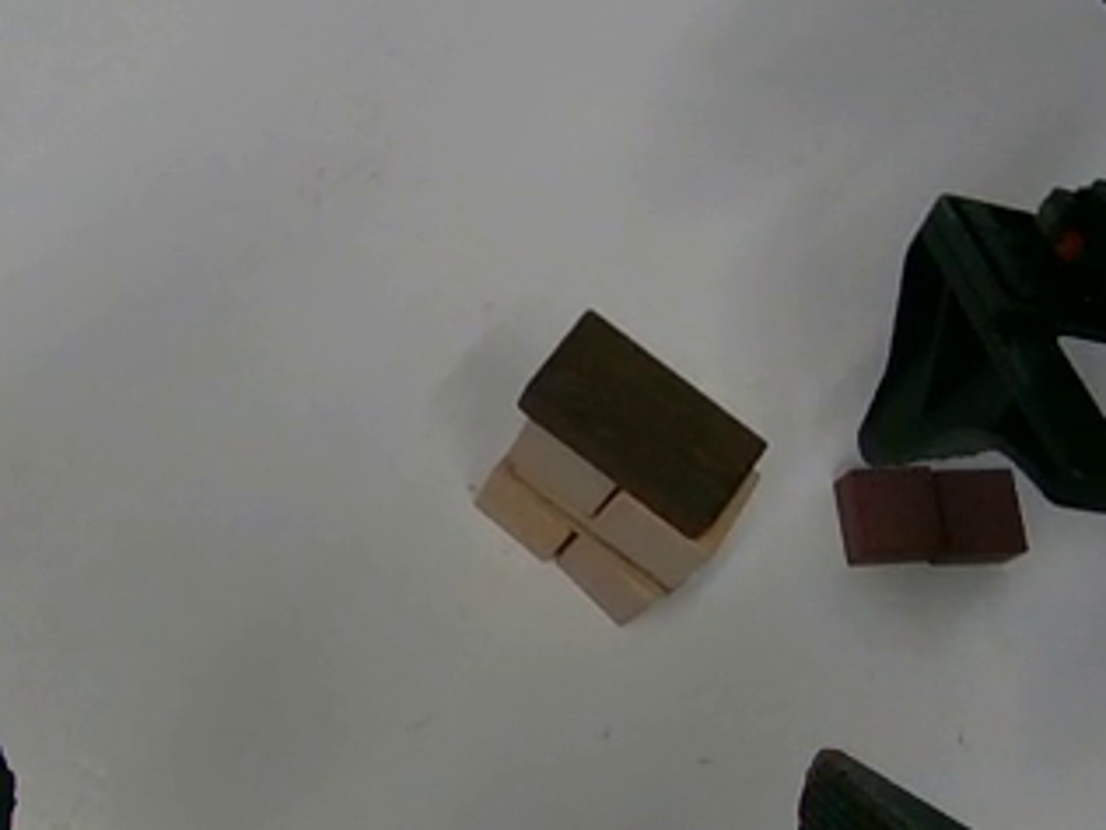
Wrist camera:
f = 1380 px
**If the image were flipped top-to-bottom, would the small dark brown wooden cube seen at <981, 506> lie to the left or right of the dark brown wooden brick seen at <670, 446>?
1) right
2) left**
1

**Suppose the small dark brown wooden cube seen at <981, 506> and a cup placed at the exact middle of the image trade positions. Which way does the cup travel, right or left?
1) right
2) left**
1

